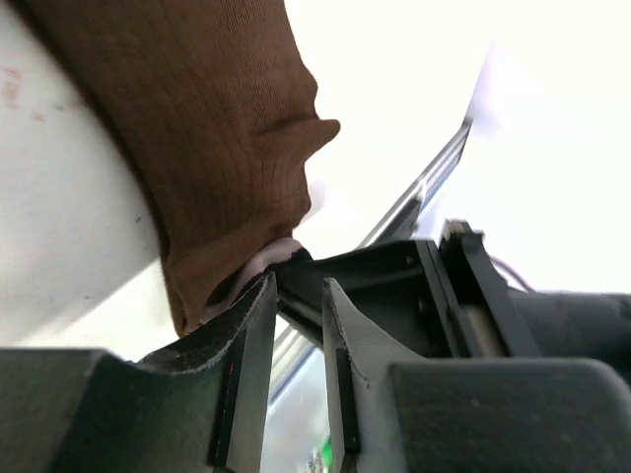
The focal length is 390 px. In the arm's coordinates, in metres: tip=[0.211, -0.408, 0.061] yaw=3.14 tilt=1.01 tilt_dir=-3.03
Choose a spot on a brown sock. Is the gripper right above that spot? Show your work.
Brown sock: at (202, 83)
Where the gripper would land: (217, 242)
Gap right in the picture ≈ 0.009 m, ignoring height (the point only appears left of the landing spot because of the viewpoint)
Gap up in the picture ≈ 0.066 m
Picture right, in the arm's axes = (cos(yaw), sin(yaw)) = (cos(3.14), sin(3.14)) = (-1.000, 0.002)
Picture up, in the arm's axes = (-sin(yaw), cos(yaw)) = (-0.002, -1.000)
Move = gap right * picture right + gap up * picture up = 0.009 * (-1.000, 0.002) + 0.066 * (-0.002, -1.000) = (-0.009, -0.066) m
Goal = tip + move = (0.211, -0.408) + (-0.009, -0.066) = (0.202, -0.474) m
Length of the move = sqrt((-0.009)^2 + (-0.066)^2) = 0.067 m
Lined up (within 0.02 m)? 0.067 >= 0.02, so no
